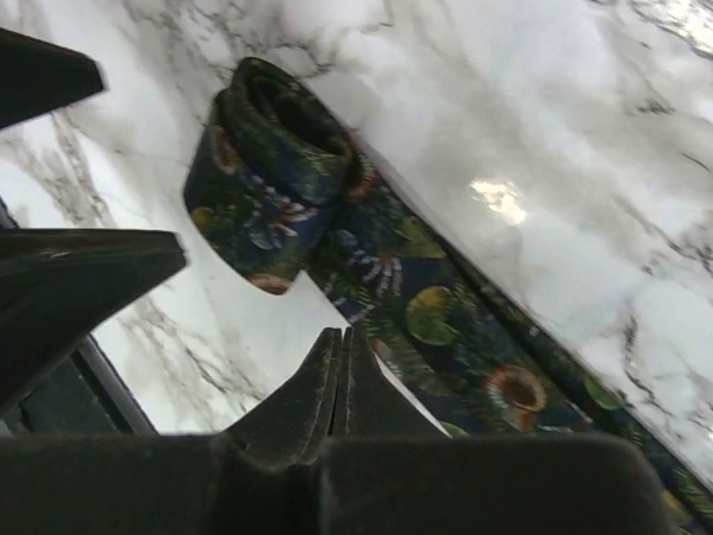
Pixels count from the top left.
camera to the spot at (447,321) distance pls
175 mm

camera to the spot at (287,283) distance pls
194 mm

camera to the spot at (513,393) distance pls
169 mm

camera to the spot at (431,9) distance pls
167 mm

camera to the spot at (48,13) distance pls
270 mm

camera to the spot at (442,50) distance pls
168 mm

